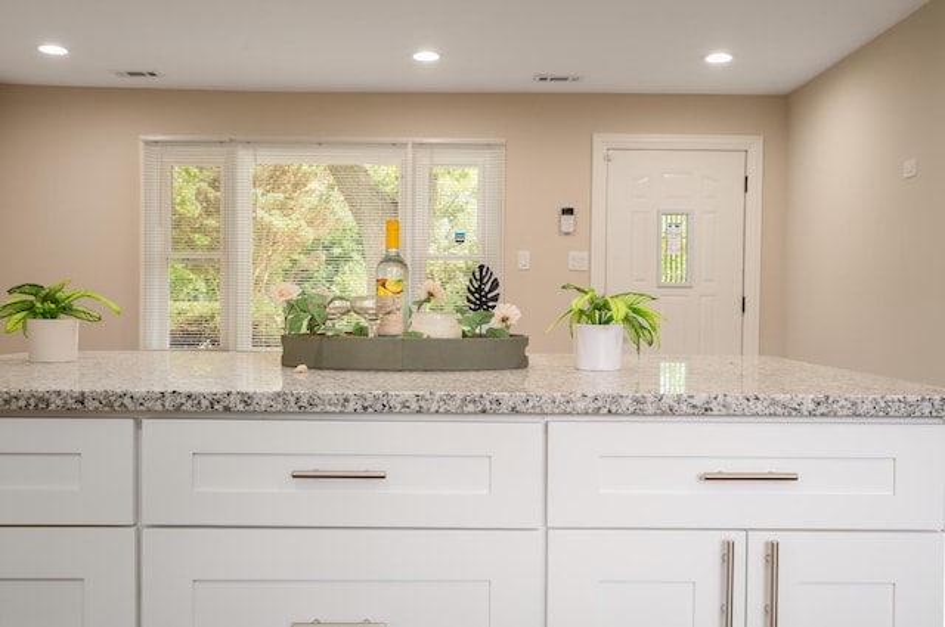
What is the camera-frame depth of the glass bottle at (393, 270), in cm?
166.3
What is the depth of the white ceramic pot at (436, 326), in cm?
166.8
